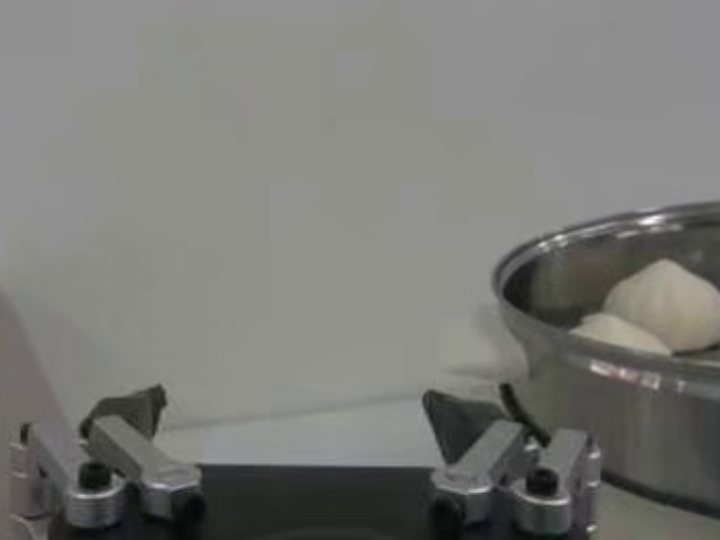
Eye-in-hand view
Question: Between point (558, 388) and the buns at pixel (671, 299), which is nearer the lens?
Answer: Point (558, 388) sits closer.

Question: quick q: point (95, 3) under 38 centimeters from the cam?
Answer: no

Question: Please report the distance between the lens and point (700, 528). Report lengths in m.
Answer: It's about 0.323 meters away.

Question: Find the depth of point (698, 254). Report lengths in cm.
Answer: That's 53.0 centimeters.

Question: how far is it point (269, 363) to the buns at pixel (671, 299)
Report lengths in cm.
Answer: 40.8 centimeters or so.

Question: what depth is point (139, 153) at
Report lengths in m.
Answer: That's 0.673 meters.

